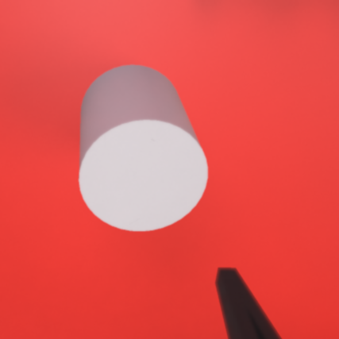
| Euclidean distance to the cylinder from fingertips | 2.3 inches |
